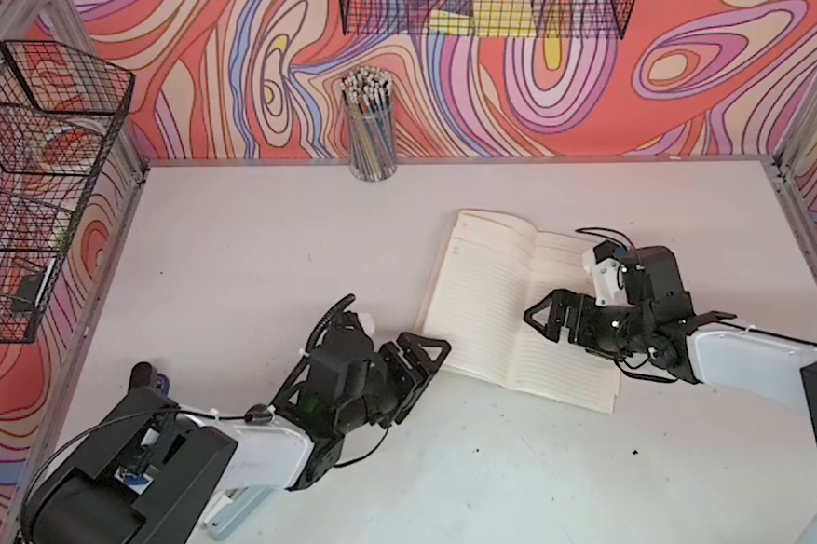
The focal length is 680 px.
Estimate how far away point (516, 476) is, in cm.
87.7
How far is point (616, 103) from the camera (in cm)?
118.7
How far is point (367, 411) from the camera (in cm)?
77.4
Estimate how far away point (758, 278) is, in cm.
107.2
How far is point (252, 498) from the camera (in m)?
0.831
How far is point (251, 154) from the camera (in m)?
1.252
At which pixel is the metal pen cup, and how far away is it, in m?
(369, 105), 1.077 m
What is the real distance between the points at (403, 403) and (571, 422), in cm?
24.7
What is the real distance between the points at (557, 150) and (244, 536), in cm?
81.4
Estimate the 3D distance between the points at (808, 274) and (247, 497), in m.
0.895
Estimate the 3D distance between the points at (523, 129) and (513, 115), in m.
0.035
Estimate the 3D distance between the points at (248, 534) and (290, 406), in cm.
21.4
